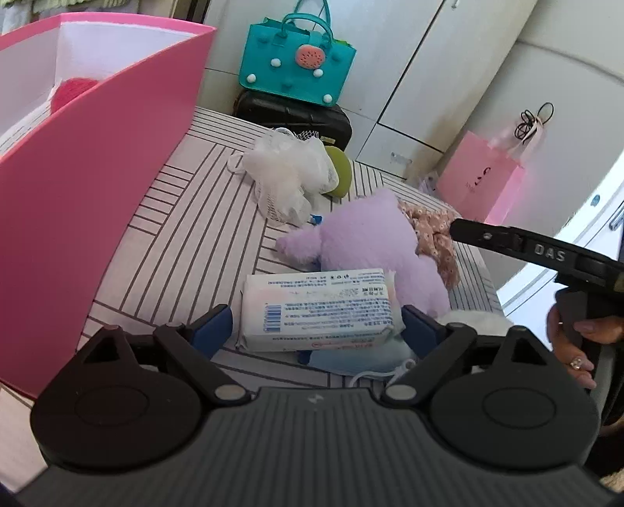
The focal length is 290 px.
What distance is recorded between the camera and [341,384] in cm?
15.6

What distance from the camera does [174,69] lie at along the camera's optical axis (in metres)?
0.150

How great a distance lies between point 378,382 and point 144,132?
0.210 metres

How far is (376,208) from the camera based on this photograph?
199mm

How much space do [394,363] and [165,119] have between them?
0.740ft

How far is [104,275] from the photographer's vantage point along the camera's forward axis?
0.139 meters

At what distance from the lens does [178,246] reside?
6.89 inches

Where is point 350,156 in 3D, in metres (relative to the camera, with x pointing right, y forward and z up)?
(0.143, 1.120, 0.335)

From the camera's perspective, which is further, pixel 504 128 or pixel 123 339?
pixel 504 128

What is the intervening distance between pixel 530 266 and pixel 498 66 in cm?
77.7

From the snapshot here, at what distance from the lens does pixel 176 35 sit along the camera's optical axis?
0.196 metres

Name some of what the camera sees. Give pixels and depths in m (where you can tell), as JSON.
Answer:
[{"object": "white plush", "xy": [475, 318], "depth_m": 0.156}, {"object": "white wipes pack", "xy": [316, 308], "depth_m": 0.143}, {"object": "purple plush", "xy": [366, 238], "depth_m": 0.178}, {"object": "green sponge", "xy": [339, 172]}, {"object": "striped table", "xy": [202, 218], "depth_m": 0.199}, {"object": "red pompom", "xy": [70, 90]}]

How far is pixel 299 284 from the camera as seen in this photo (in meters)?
0.152

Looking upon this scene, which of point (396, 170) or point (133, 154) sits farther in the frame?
point (396, 170)

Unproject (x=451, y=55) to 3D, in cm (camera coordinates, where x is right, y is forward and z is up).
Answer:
(48.8, 80.1, 66.1)

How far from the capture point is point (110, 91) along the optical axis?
87 millimetres

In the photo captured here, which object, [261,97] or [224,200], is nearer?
[224,200]

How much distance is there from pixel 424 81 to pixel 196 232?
1.019m
